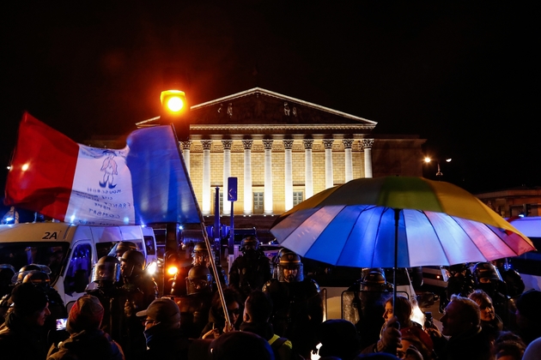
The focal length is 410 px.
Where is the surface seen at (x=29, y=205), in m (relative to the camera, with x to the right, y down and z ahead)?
(-2.03, 0.21, 3.43)

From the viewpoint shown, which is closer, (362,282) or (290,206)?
(362,282)

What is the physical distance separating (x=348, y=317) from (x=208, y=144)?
131ft

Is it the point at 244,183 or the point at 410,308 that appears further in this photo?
the point at 244,183

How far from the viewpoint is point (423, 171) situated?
55000mm

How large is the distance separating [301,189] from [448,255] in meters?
42.0

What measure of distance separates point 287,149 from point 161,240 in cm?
2603

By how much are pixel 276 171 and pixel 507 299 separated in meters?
40.9

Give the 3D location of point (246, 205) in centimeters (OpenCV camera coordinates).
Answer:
(-262, 271, 4341)

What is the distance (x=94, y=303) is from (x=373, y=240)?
103 inches

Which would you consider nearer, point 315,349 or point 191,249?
point 315,349

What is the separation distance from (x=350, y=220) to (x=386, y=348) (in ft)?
4.84

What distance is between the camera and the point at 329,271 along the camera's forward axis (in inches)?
338

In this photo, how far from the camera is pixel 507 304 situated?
17.1ft

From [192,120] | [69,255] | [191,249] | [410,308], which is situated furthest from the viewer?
[192,120]

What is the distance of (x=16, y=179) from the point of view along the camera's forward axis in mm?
3359

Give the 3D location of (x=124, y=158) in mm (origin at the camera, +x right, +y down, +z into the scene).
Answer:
(-1409, -211, 3910)

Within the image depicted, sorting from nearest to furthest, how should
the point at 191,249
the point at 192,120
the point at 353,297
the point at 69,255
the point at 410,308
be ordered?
the point at 410,308, the point at 353,297, the point at 69,255, the point at 191,249, the point at 192,120

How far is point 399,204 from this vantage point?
2.73 metres

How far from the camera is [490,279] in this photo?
573 cm

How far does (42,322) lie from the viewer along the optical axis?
3.27m

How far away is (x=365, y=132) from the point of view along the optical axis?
4431 cm

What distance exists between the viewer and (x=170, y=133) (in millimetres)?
3738
